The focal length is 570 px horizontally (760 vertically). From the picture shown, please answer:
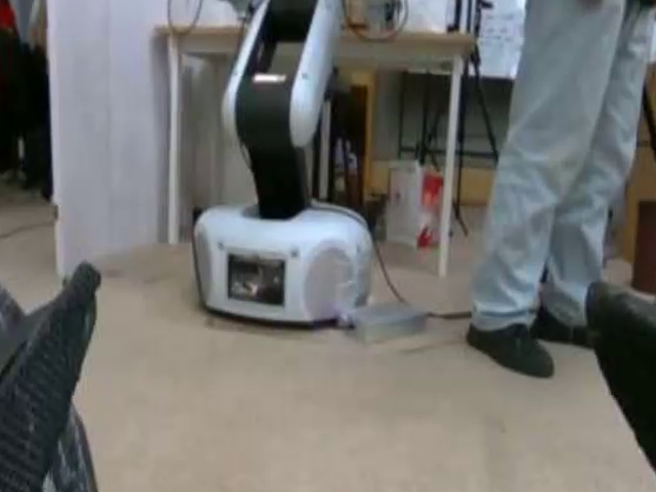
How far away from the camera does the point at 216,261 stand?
1537mm

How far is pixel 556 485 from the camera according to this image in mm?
933

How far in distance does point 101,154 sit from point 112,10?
1.250 ft

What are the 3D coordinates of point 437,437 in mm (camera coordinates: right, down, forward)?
(203, 269, 1057)

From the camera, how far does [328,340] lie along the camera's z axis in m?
1.48

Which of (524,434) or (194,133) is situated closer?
(524,434)

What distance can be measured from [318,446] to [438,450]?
0.22 m

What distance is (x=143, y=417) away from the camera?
1.04 m

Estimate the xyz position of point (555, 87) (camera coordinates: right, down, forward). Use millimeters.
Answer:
(488, -253, 1274)

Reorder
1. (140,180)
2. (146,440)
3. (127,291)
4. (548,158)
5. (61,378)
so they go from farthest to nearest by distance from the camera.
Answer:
(140,180) > (127,291) > (548,158) > (146,440) > (61,378)

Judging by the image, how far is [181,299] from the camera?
67.36 inches

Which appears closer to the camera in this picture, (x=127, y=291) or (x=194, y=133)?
(x=127, y=291)

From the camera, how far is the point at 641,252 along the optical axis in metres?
2.19

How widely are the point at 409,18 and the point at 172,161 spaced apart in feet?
3.36

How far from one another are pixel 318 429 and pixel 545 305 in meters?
0.82

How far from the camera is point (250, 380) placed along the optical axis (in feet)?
4.04

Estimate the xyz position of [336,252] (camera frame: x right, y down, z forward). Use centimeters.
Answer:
(2.0, 1.5, 152.8)

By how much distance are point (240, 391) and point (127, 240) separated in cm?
123.3

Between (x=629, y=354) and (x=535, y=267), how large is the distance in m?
1.37

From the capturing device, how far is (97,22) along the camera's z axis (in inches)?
77.35

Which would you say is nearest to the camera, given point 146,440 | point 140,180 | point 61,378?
point 61,378

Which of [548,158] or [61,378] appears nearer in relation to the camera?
[61,378]

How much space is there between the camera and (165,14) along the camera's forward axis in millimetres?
2296
